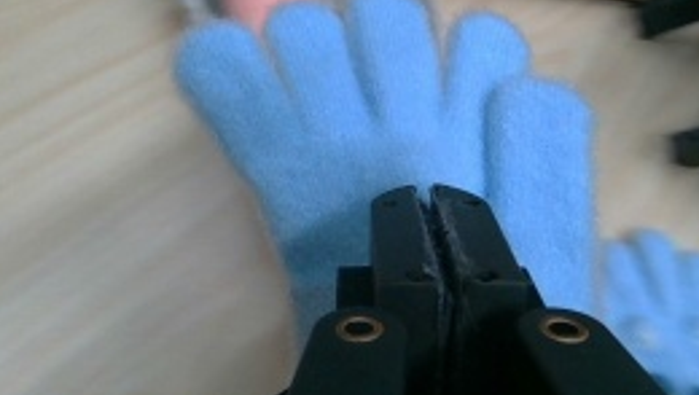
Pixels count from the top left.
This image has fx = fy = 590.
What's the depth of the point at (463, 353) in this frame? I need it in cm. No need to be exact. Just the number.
8

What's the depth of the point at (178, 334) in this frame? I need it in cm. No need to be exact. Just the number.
20

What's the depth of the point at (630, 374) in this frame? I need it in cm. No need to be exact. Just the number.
6

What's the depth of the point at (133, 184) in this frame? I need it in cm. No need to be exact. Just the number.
22

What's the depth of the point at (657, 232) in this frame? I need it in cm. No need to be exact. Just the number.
25

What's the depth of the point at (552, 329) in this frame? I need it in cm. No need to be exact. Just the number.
7

